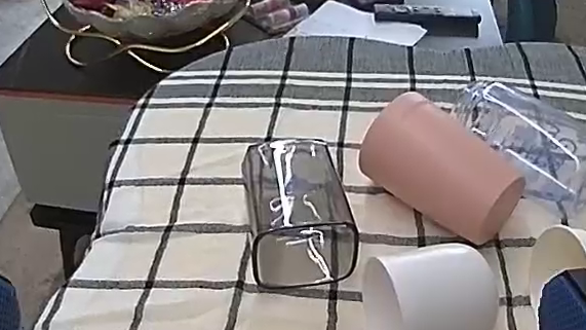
**To lose sight of the pink cylindrical cup at [420, 151] as quickly as possible by panning, which way should the camera go, left or right?**
left

**If y counts upward from the bottom of the image, does max(y of the paper cup at [431, 299], y of the pink cylindrical cup at [420, 151]) equal the y of the paper cup at [431, 299]?**
no

